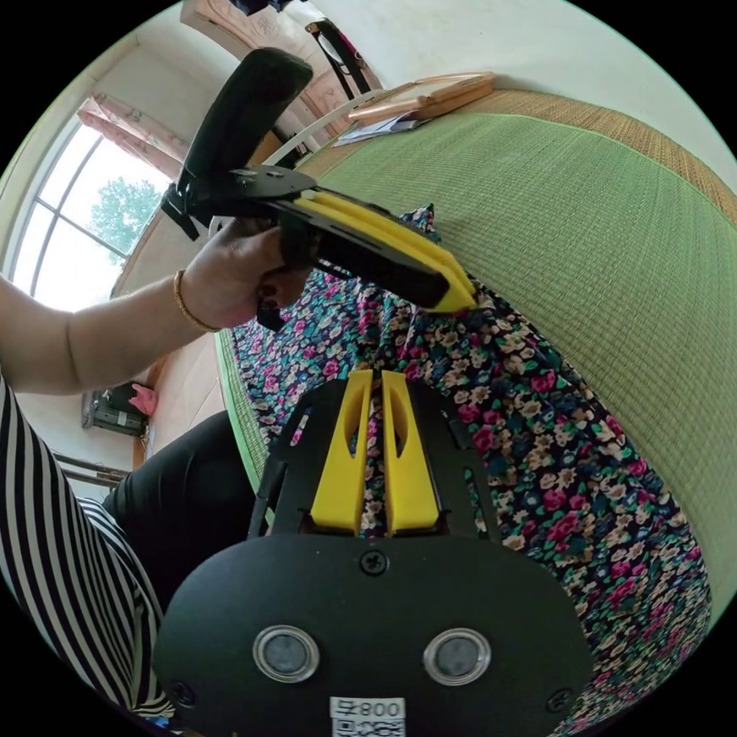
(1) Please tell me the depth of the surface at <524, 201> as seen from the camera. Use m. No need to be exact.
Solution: About 0.20 m from the camera.
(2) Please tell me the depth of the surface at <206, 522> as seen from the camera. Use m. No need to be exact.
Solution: About 0.22 m from the camera.
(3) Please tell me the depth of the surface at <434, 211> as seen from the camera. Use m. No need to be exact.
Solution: About 0.26 m from the camera.
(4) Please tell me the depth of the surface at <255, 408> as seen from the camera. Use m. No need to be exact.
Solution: About 0.26 m from the camera.
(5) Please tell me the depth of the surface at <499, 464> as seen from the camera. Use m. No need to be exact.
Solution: About 0.13 m from the camera.
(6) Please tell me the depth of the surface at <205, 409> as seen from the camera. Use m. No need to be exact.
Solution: About 1.53 m from the camera.
